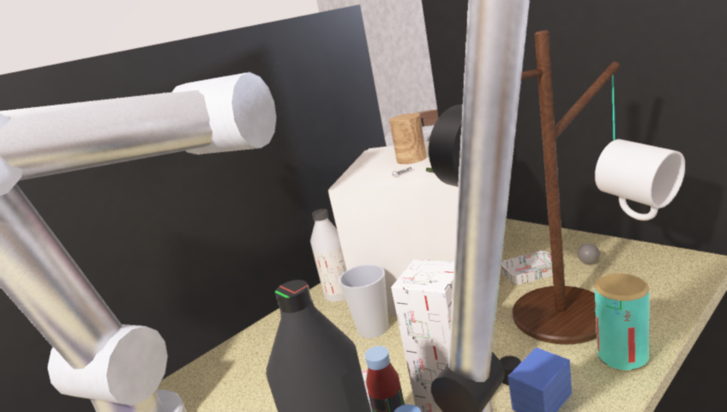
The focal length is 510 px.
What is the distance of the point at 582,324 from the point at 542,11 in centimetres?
62.6

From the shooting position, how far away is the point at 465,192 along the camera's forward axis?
429 mm

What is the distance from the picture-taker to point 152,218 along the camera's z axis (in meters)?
1.043

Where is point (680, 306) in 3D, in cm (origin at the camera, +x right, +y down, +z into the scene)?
(50.3, 16.0, 81.5)

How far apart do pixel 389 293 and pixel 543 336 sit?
0.274 meters

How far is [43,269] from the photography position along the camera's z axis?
60.5 cm

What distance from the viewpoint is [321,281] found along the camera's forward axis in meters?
1.037

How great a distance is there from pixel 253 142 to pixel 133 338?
1.023ft

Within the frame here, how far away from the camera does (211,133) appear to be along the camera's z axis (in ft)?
2.281

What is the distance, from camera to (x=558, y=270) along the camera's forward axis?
81.1 centimetres

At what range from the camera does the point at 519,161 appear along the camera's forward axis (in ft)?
3.978

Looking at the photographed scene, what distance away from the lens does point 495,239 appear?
0.442m

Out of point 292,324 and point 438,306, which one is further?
point 438,306

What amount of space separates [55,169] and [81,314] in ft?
0.613

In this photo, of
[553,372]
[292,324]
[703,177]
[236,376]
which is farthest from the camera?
[703,177]

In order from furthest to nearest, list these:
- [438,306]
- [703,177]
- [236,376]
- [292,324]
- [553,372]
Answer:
1. [703,177]
2. [236,376]
3. [553,372]
4. [438,306]
5. [292,324]

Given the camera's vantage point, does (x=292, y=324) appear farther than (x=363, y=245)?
No

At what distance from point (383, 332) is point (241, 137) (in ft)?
1.408

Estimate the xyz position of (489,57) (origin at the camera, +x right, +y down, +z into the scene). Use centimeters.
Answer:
(9.1, -10.7, 36.9)

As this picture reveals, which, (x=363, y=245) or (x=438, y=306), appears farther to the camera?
(x=363, y=245)

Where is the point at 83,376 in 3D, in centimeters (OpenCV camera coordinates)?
(-36.8, 22.4, 67.4)

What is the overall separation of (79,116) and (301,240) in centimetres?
75.8

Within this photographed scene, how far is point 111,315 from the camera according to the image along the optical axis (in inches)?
27.53
